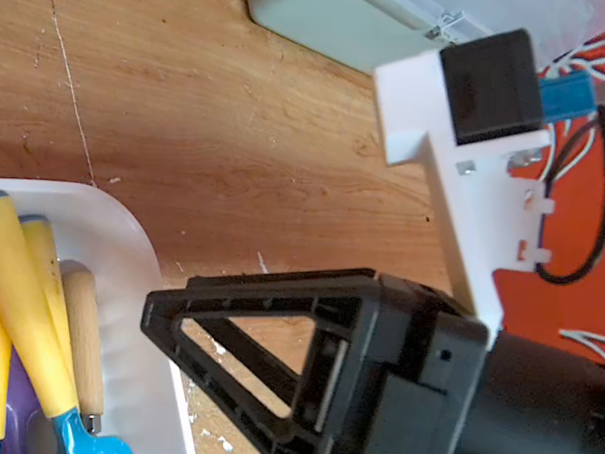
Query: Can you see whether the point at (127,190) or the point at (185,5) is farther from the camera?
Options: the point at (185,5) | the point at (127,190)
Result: the point at (185,5)
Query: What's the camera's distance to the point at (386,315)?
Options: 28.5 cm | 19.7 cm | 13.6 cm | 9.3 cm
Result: 19.7 cm
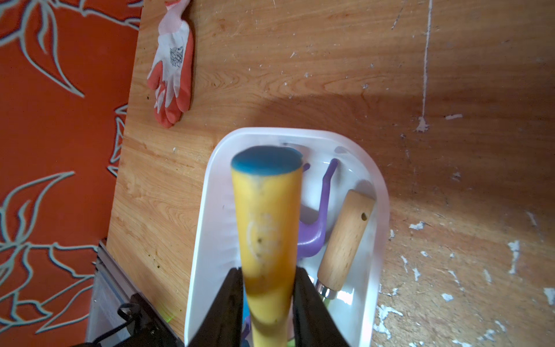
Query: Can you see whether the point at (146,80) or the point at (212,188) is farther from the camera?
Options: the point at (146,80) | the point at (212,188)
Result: the point at (146,80)
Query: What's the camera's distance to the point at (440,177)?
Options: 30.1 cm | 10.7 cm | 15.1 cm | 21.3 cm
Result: 15.1 cm
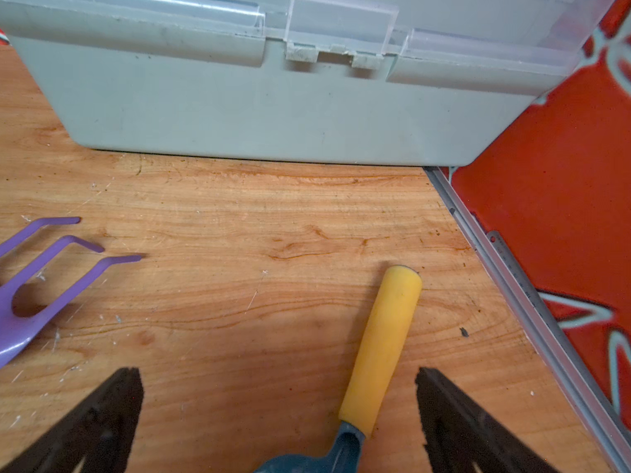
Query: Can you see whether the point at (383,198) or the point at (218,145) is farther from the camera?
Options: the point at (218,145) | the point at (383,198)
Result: the point at (383,198)
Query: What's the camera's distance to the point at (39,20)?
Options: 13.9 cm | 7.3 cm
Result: 13.9 cm
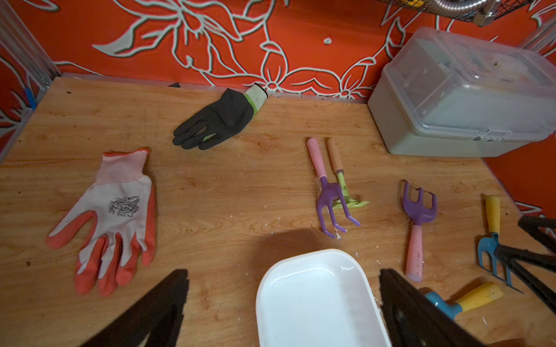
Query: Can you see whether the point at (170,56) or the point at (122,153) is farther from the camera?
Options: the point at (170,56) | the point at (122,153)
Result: the point at (170,56)
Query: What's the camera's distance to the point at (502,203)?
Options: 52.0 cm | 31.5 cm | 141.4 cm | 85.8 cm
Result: 52.0 cm
